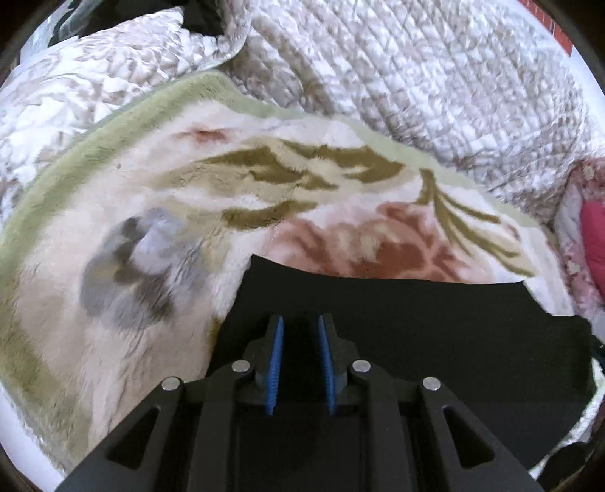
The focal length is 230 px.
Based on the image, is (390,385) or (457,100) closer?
(390,385)

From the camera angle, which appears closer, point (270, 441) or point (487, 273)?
point (270, 441)

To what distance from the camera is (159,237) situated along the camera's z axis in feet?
0.361

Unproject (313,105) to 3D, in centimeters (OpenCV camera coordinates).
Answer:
(2.2, -23.1, 29.3)

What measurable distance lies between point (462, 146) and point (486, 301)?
27.8cm

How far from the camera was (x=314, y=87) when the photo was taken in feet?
0.879

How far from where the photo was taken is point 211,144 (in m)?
0.170

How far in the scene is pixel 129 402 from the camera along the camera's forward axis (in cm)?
6.5

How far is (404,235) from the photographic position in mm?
173

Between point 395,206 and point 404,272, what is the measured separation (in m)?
0.078

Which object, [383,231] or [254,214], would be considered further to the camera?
[383,231]

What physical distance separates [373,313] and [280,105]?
1.087 feet

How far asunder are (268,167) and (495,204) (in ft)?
1.196

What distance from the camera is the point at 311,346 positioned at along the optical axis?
115mm

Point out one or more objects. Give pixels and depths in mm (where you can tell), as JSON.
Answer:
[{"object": "floral fleece blanket", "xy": [151, 211], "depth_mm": 120}, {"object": "black pants", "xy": [434, 333], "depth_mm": 125}, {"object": "quilted beige-and-white cover", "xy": [416, 68]}]

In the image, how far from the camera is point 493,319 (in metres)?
0.132

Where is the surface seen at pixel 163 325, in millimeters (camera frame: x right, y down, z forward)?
(-58, 28, 85)

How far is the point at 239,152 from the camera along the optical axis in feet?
0.500
